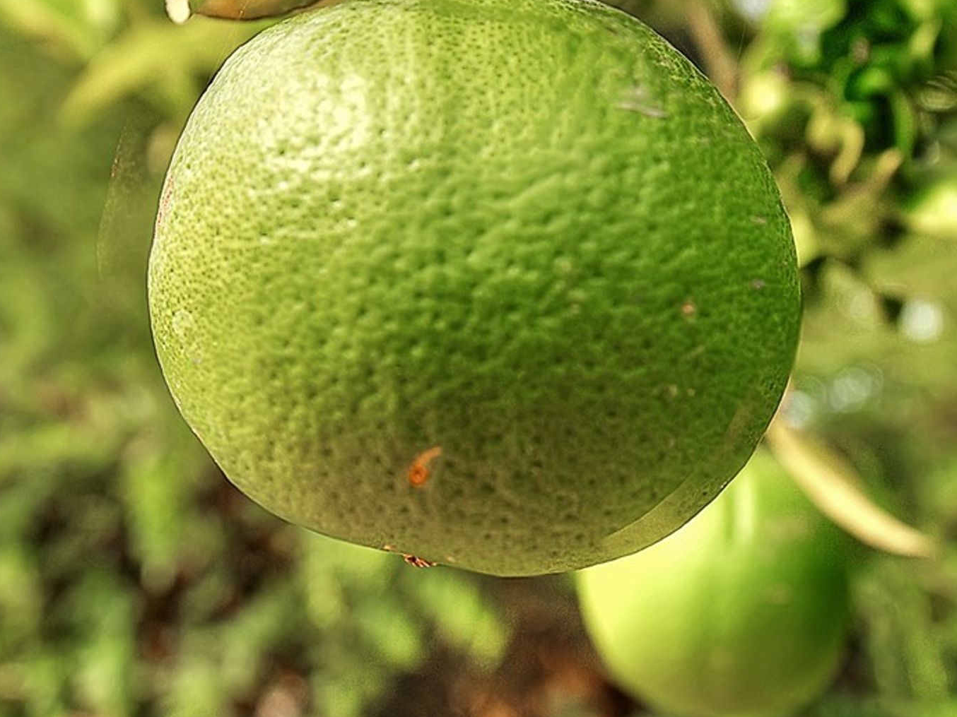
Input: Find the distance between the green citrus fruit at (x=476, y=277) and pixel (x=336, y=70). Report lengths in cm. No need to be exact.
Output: 3 cm.
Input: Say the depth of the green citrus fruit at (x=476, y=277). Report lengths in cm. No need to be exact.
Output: 16 cm.
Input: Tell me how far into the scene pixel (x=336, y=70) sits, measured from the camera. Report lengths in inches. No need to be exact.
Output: 7 in.
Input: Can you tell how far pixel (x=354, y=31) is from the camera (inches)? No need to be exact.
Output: 7 in.
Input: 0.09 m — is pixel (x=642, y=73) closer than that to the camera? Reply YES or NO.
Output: NO.
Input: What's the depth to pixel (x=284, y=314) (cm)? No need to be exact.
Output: 17 cm.
